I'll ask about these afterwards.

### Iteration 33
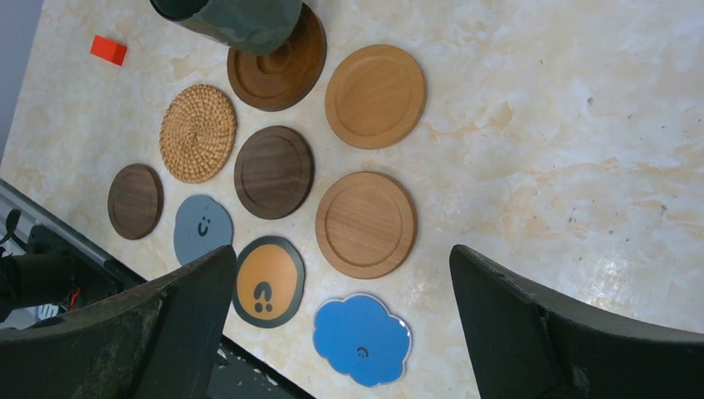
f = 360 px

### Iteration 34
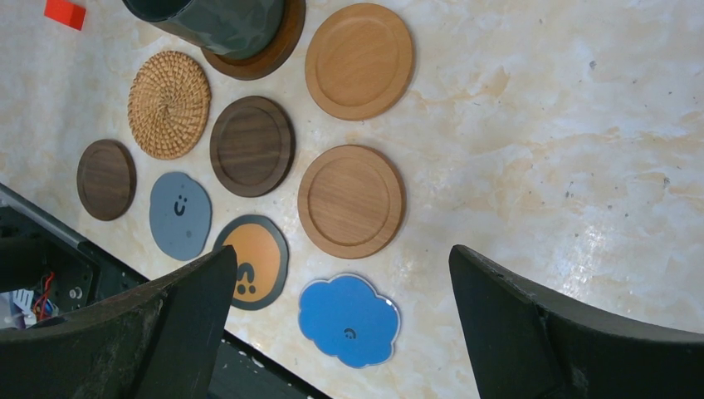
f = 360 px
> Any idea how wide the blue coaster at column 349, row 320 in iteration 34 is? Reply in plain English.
The span of the blue coaster at column 349, row 320 in iteration 34 from edge to edge is 8.8 centimeters.
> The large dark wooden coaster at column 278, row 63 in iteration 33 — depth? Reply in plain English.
The range from the camera to the large dark wooden coaster at column 278, row 63 in iteration 33 is 34.8 centimeters.
